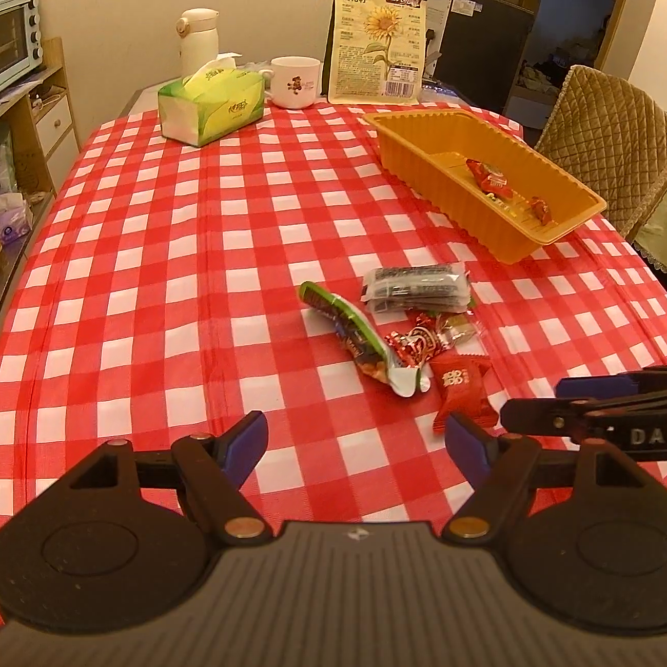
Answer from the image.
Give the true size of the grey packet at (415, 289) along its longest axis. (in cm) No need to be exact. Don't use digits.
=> Nine centimetres.
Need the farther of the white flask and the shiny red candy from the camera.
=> The white flask.
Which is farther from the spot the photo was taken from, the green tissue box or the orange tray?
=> The green tissue box.
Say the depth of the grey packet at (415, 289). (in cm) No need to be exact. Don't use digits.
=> Thirty centimetres.
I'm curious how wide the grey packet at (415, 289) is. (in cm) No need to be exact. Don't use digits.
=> Four centimetres.
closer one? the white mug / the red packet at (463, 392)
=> The red packet.
